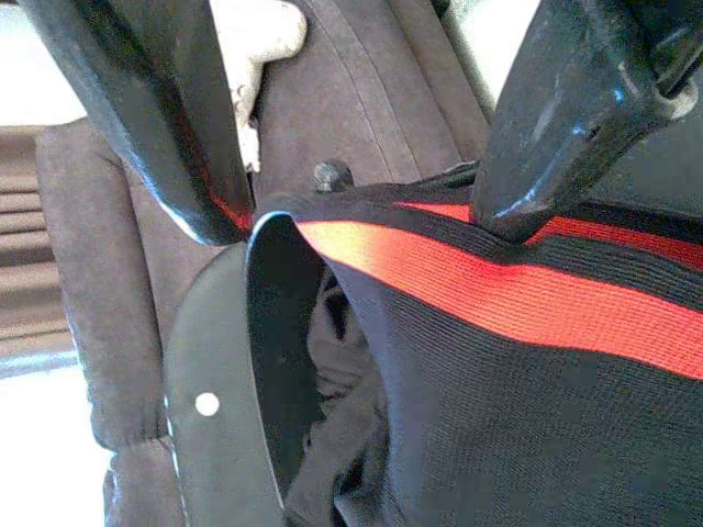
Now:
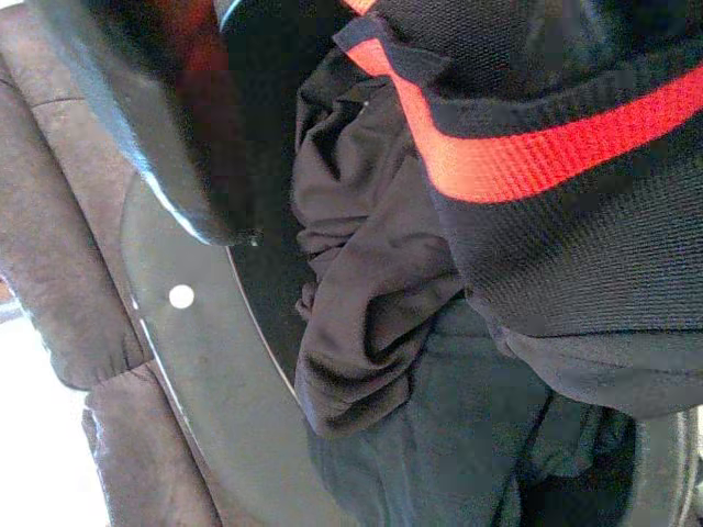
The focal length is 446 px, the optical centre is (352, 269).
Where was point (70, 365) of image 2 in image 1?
[107, 423]
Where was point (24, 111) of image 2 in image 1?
[123, 189]
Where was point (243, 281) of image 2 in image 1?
[261, 406]
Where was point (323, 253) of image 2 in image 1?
[331, 398]
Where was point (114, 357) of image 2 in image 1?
[147, 423]
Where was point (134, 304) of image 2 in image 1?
[165, 401]
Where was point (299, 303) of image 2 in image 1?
[306, 437]
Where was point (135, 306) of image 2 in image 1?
[166, 404]
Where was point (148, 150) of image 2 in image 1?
on the gripper
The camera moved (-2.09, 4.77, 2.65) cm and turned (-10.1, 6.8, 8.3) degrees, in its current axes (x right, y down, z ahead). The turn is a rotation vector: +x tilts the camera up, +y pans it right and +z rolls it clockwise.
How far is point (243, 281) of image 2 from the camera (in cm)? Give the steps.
Match in image 1: (261, 406)
Lens distortion: small
Without the rotation = (261, 406) rotated by (10.1, -6.8, -8.3) degrees = (224, 342)
Shift in y = 342 - 281 = 61 px
Pixels from centre = 342 - 269 = 73 px
Depth = (focal length × move down - pixels from centre × move ahead) / shift = (446 × 4.77 - 73 × 2.65) / 61 = (2127.42 - 193.45) / 61 = 1933.97 / 61 = 31.7 cm
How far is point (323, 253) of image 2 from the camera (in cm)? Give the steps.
Match in image 1: (331, 398)
Lens distortion: small
Without the rotation = (331, 398) rotated by (10.1, -6.8, -8.3) degrees = (292, 323)
Shift in y = 323 - 253 = 70 px
Pixels from centre = 323 - 269 = 54 px
Depth = (focal length × move down - pixels from centre × move ahead) / shift = (446 × 4.77 - 54 × 2.65) / 70 = (2127.42 - 143.1) / 70 = 1984.32 / 70 = 28.3 cm
